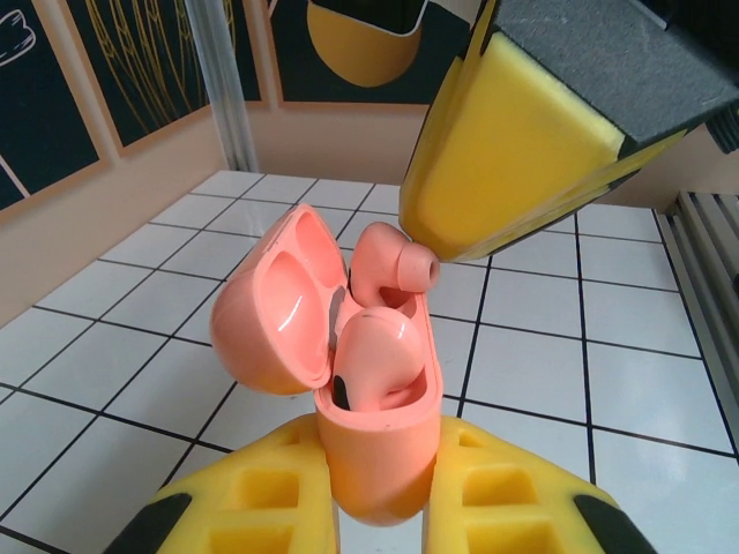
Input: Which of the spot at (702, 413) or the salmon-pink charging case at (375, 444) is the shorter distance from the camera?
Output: the salmon-pink charging case at (375, 444)
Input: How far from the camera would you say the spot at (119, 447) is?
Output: 36.9 cm
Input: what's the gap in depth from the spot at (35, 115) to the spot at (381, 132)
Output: 24.9 cm
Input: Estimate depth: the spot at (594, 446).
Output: 34.5 cm
